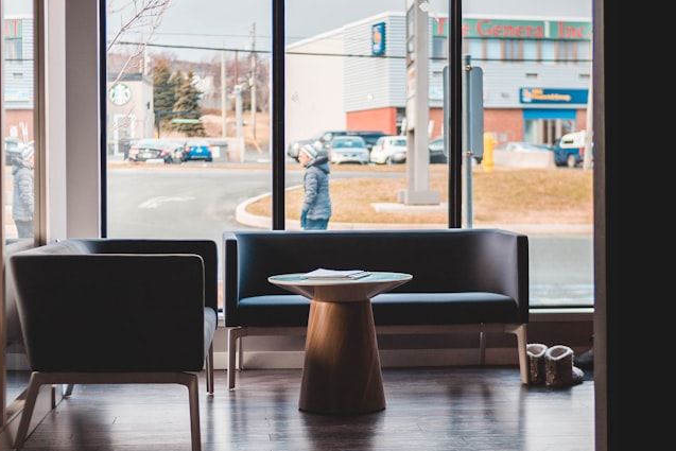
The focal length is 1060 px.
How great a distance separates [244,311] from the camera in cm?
609

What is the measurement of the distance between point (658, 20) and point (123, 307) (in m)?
2.77

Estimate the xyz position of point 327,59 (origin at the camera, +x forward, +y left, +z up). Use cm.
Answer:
(690, 7, 107)

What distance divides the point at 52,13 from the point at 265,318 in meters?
2.04

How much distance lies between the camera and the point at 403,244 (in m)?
6.71

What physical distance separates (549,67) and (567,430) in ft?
9.64

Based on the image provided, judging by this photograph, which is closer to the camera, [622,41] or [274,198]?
[622,41]

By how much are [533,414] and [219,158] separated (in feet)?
9.13

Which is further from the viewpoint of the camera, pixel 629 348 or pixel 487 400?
pixel 487 400

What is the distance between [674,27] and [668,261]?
22.4 inches

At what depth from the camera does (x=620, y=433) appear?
261cm

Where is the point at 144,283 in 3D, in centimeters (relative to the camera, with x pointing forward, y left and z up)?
(457, 81, -25)

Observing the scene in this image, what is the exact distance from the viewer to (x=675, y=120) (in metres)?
2.53

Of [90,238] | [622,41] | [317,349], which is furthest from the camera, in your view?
[90,238]

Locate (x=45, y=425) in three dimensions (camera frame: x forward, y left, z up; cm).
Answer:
(517, 138, -94)

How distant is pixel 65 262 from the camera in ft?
15.0

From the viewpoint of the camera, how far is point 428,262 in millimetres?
6703

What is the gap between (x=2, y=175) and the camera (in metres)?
4.53

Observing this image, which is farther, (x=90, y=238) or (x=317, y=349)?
(x=90, y=238)

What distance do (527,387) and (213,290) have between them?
1.86m

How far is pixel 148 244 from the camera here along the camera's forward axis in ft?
20.3

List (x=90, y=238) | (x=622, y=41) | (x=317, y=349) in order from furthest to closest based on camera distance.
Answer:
(x=90, y=238) → (x=317, y=349) → (x=622, y=41)

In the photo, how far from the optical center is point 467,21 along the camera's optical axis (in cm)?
688
